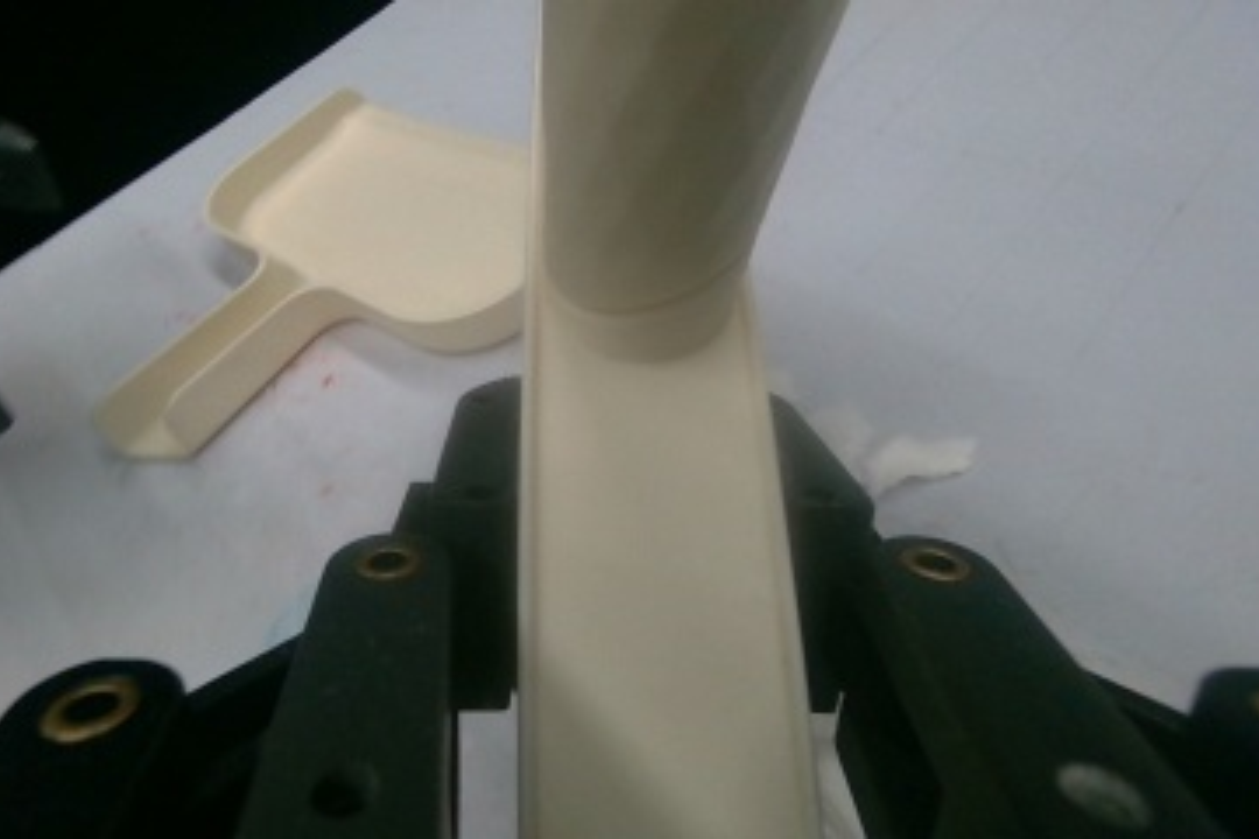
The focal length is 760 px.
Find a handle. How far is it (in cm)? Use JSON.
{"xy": [166, 410], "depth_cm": 23.8}
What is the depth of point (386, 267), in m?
0.29
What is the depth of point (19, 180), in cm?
20.2
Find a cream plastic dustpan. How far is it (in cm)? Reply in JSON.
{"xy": [372, 204], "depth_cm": 31.4}
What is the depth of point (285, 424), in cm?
24.9
